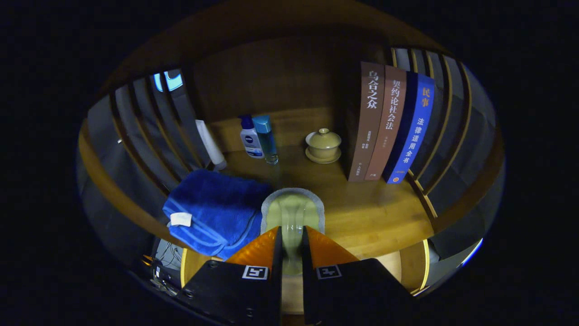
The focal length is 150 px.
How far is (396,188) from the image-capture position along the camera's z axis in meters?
0.264

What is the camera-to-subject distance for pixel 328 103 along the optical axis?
32.8 centimetres

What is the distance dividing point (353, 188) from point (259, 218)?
195mm

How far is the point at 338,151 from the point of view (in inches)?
13.49

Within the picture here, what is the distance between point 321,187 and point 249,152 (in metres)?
0.222

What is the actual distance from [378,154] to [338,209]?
0.459 feet

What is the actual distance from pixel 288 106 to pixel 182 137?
276 mm

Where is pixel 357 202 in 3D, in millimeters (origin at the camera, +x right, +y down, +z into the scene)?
(124, 74, 259)

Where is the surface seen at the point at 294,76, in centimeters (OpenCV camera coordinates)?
(0.4, -24.6, 27.8)

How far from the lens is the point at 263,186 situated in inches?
9.99

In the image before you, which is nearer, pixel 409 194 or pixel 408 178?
pixel 409 194

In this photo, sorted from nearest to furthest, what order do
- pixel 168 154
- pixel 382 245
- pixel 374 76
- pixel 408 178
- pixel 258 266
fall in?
pixel 258 266, pixel 374 76, pixel 382 245, pixel 168 154, pixel 408 178

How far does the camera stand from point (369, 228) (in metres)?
0.212

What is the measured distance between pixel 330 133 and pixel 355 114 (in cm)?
11.5

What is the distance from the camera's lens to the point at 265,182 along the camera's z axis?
32.9 centimetres

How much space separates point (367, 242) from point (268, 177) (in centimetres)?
26.1

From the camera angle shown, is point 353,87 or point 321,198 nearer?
point 353,87

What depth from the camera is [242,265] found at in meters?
0.064

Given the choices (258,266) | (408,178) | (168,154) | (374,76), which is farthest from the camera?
(408,178)

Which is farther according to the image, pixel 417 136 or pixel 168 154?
pixel 168 154

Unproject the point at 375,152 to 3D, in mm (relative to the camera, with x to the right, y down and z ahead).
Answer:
(151, -35, 239)

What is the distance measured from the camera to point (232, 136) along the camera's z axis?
0.405 meters

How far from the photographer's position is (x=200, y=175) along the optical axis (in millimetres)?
257
